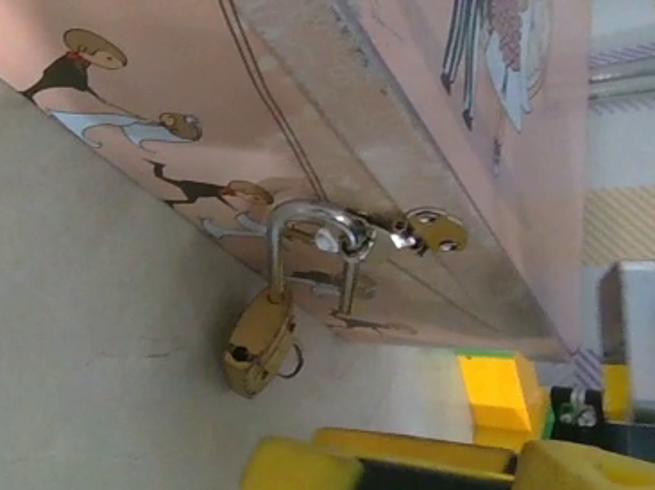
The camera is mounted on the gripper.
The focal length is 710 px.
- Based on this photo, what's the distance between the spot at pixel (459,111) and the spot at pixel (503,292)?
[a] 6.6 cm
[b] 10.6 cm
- [a]
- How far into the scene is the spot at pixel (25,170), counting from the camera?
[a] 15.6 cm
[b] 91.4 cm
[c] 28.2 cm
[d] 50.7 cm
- [a]
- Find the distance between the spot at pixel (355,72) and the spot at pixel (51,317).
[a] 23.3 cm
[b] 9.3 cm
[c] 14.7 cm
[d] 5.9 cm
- [b]
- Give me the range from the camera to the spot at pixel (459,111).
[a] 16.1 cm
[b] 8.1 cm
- [a]
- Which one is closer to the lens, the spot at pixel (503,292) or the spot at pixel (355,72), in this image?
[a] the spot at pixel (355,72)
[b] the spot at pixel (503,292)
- [a]
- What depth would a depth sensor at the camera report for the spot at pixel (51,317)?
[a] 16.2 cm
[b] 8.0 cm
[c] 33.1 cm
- [a]
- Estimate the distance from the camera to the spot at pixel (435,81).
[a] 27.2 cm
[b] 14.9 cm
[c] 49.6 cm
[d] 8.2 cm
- [b]
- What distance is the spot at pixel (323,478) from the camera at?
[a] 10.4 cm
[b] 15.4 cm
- [b]
